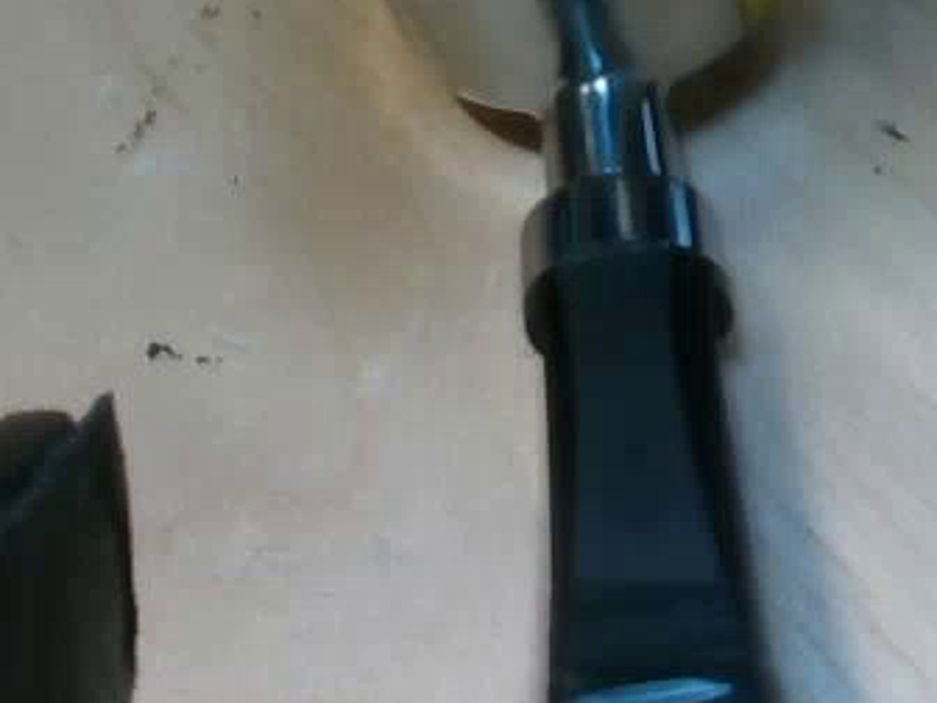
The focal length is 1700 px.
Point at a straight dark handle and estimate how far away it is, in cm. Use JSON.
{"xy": [656, 670], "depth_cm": 17.4}
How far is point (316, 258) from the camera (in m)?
0.24
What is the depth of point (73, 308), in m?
0.24
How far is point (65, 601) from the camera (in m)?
0.10
